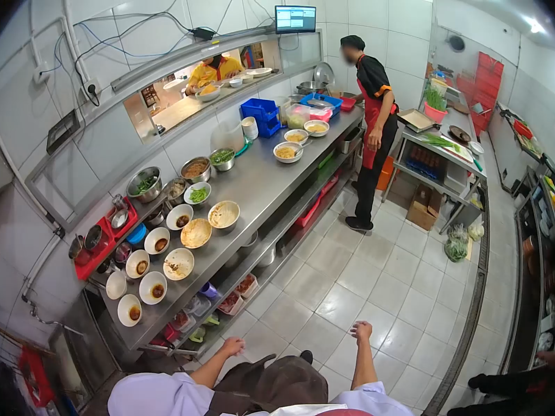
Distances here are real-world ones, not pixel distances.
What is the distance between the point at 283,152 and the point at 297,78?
88.2cm

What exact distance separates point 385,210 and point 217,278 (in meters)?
1.635

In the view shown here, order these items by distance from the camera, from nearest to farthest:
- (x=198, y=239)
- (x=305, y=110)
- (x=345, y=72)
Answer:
(x=198, y=239) < (x=305, y=110) < (x=345, y=72)

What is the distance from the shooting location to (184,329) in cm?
94.2

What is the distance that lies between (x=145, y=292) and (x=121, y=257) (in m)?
0.307

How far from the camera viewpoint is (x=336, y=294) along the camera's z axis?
1.496m

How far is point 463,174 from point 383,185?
0.824 m

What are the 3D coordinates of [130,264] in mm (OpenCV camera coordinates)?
(-706, 273, 820)

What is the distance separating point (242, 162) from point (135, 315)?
43.15 inches

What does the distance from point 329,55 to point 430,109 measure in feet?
3.616

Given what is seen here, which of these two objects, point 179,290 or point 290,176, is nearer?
point 179,290

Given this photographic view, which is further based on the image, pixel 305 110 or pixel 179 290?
pixel 305 110

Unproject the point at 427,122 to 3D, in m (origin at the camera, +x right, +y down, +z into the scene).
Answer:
(1.225, -0.701, 1.332)

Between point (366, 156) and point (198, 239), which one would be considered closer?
point (198, 239)

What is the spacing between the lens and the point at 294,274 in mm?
1635

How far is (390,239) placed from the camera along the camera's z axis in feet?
5.523

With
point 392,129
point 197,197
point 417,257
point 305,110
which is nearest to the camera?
point 197,197

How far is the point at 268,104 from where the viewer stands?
131.7cm

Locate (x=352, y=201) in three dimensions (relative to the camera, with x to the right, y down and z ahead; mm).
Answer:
(686, -62, 1884)

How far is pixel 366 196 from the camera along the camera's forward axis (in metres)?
1.540

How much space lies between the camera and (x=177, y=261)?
858 mm

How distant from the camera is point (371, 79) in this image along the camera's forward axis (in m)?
1.026

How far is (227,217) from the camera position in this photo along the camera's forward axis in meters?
0.999
